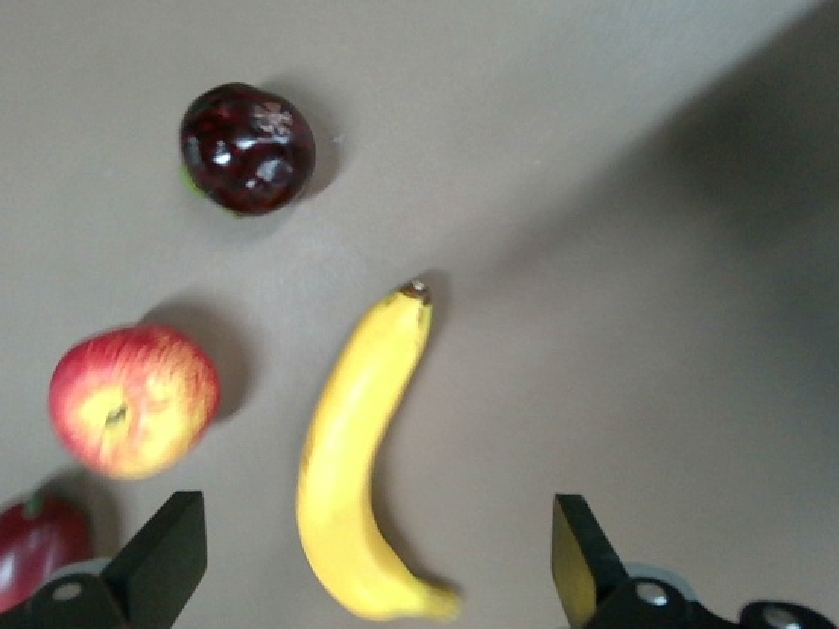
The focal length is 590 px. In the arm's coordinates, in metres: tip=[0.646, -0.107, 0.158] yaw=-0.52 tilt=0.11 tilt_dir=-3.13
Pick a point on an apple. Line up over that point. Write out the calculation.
Apple: pixel (134, 398)
Spot straight below the gripper: (423, 373)
Offset right in the image ≈ -0.129 m
Offset up in the image ≈ 0.004 m
Image right, in the arm's axes = (cos(yaw), sin(yaw)) = (cos(-0.52), sin(-0.52)) = (0.868, -0.497)
Image up, in the arm's axes = (-sin(yaw), cos(yaw)) = (0.497, 0.868)
Move = offset right × image right + offset up × image up = -0.129 × (0.868, -0.497) + 0.004 × (0.497, 0.868) = (-0.110, 0.068) m
Goal = tip + move = (0.646, -0.107) + (-0.110, 0.068) = (0.536, -0.039) m
Distance to move = √((-0.110)² + 0.068²) = 0.129 m
Lined up already (within 0.02 m)? 0.129 ≥ 0.02, so no
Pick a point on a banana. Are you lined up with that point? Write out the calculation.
Banana: pixel (357, 462)
Spot straight below the gripper: (423, 373)
Offset right in the image ≈ -0.031 m
Offset up in the image ≈ -0.036 m
Image right, in the arm's axes = (cos(yaw), sin(yaw)) = (cos(-0.52), sin(-0.52)) = (0.868, -0.497)
Image up, in the arm's axes = (-sin(yaw), cos(yaw)) = (0.497, 0.868)
Move = offset right × image right + offset up × image up = -0.031 × (0.868, -0.497) + (-0.036) × (0.497, 0.868) = (-0.045, -0.016) m
Goal = tip + move = (0.646, -0.107) + (-0.045, -0.016) = (0.601, -0.123) m
Distance to move = √((-0.045)² + (-0.016)²) = 0.048 m
Lined up (within 0.02 m)? 0.048 ≥ 0.02, so no
